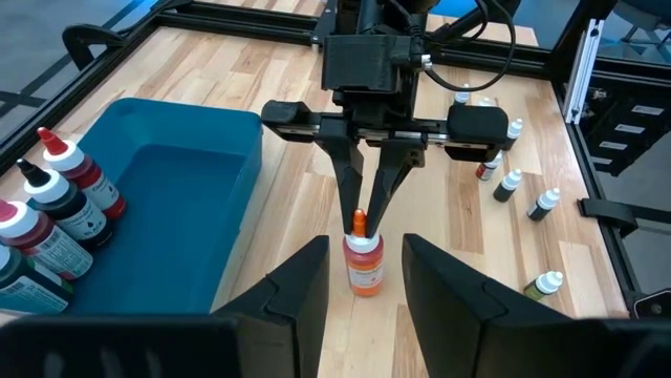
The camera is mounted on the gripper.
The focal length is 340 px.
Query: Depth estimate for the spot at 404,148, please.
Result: That's 244 mm.
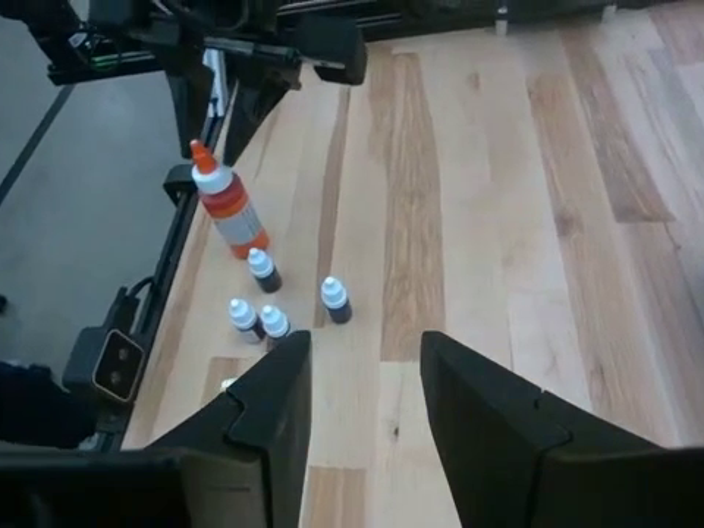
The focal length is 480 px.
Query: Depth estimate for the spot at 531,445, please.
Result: That's 62 mm.
